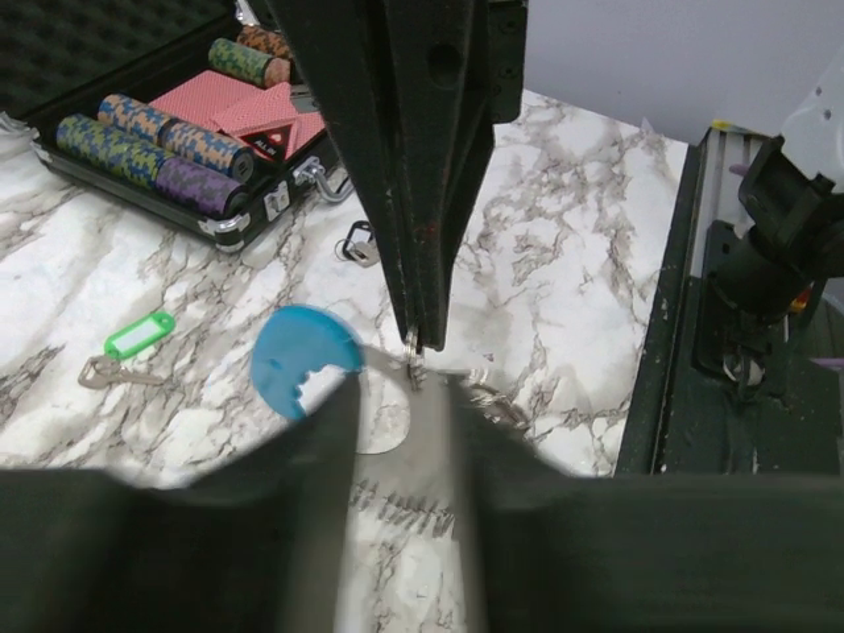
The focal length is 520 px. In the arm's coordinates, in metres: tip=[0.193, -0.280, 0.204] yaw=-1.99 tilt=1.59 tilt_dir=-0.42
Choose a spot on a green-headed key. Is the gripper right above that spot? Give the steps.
Green-headed key: pixel (139, 332)
Where the gripper would land: (379, 570)
Error right in the image ≈ -0.177 m
Error up in the image ≈ 0.149 m
Image right, in the arm's axes = (cos(yaw), sin(yaw)) = (cos(-1.99), sin(-1.99)) = (-0.407, -0.913)
Image up, in the arm's axes = (-sin(yaw), cos(yaw)) = (0.913, -0.407)
Move = error right · image right + error up · image up = -0.177 · (-0.407, -0.913) + 0.149 · (0.913, -0.407) = (0.208, 0.101) m
New position = tip + move = (0.193, -0.280) + (0.208, 0.101) = (0.401, -0.179) m
Length of the move = √(0.208² + 0.101²) = 0.231 m
Lined up (within 0.02 m)? 0.231 ≥ 0.02, so no
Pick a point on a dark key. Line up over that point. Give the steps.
Dark key: pixel (355, 243)
Where the gripper would land: (379, 570)
Error right in the image ≈ -0.034 m
Error up in the image ≈ 0.258 m
Image right, in the arm's axes = (cos(yaw), sin(yaw)) = (cos(-1.99), sin(-1.99)) = (-0.407, -0.913)
Image up, in the arm's axes = (-sin(yaw), cos(yaw)) = (0.913, -0.407)
Move = error right · image right + error up · image up = -0.034 · (-0.407, -0.913) + 0.258 · (0.913, -0.407) = (0.249, -0.074) m
New position = tip + move = (0.193, -0.280) + (0.249, -0.074) = (0.442, -0.354) m
Length of the move = √(0.249² + (-0.074)²) = 0.260 m
Lined up before moving (within 0.02 m)? 0.260 ≥ 0.02, so no
